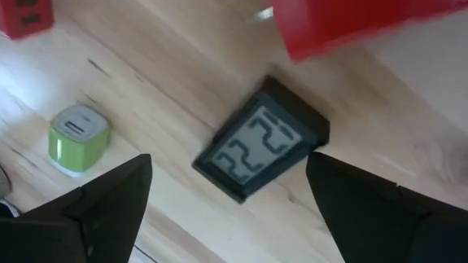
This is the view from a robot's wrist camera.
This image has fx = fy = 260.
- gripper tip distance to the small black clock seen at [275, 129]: 2.3 centimeters
